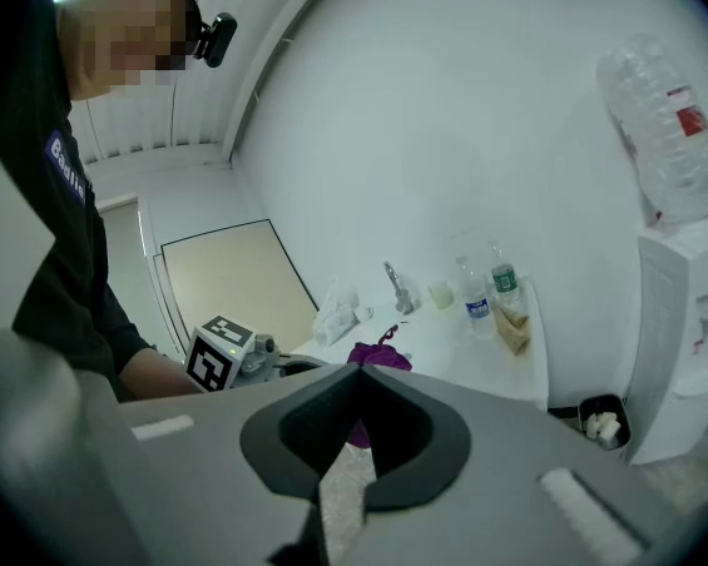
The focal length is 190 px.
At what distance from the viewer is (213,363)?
0.558 feet

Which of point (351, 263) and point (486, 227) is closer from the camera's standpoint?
point (486, 227)

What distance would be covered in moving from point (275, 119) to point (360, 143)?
920 millimetres

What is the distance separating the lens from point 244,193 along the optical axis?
5.573ft

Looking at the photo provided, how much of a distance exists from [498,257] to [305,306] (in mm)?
1339

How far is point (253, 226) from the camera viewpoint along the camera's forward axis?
1.496 metres

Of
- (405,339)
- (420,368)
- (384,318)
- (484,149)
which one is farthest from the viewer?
(384,318)

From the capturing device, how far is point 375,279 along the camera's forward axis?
1002 millimetres

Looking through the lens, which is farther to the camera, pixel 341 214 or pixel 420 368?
pixel 341 214

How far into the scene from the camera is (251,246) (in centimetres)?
142.8

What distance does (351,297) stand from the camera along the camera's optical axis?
1123mm

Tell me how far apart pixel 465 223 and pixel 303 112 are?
1.143 m

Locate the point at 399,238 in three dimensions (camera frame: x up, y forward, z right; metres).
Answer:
(0.199, 0.815, 0.201)

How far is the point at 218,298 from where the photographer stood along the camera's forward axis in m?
1.166

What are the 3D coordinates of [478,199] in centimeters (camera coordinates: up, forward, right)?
(28.6, 53.8, 42.6)

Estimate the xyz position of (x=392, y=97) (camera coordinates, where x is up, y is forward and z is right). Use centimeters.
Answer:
(76.4, 56.3, 14.8)

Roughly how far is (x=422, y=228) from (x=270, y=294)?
116.9 cm

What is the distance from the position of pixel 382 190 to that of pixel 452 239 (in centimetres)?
37.5

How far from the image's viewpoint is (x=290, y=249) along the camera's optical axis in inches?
59.23

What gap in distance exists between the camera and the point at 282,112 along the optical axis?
3.322ft

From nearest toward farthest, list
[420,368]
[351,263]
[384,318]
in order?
[420,368] → [384,318] → [351,263]

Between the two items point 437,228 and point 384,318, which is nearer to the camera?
point 437,228

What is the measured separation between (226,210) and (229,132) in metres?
0.813
